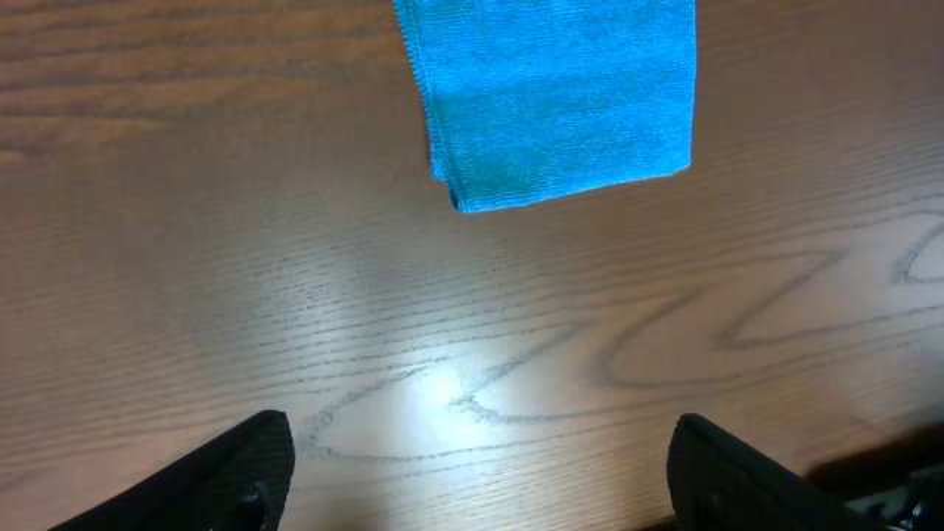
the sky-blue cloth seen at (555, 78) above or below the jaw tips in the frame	above
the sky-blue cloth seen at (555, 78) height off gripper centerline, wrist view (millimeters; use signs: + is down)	-50
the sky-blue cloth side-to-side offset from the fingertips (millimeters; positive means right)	+43
